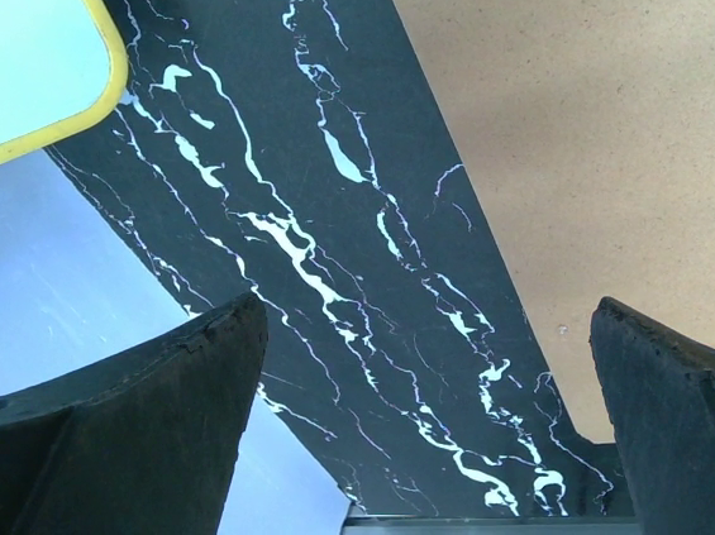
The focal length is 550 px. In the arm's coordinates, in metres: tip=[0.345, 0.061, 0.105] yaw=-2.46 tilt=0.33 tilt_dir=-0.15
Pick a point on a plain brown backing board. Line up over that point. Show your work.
Plain brown backing board: pixel (708, 85)
Spot straight below the gripper: (478, 158)
Offset right in the image ≈ 0.075 m
Offset up in the image ≈ 0.037 m
Image right, in the arm's axes = (cos(yaw), sin(yaw)) = (cos(-2.46), sin(-2.46)) = (-0.777, -0.630)
Image up, in the arm's axes = (-sin(yaw), cos(yaw)) = (0.630, -0.777)
Move = offset right × image right + offset up × image up = 0.075 × (-0.777, -0.630) + 0.037 × (0.630, -0.777) = (-0.035, -0.076) m
New position = tip + move = (0.345, 0.061) + (-0.035, -0.076) = (0.310, -0.015) m
Length of the move = √((-0.035)² + (-0.076)²) = 0.084 m
Lined up before the move (within 0.02 m)? 0.084 ≥ 0.02, so no
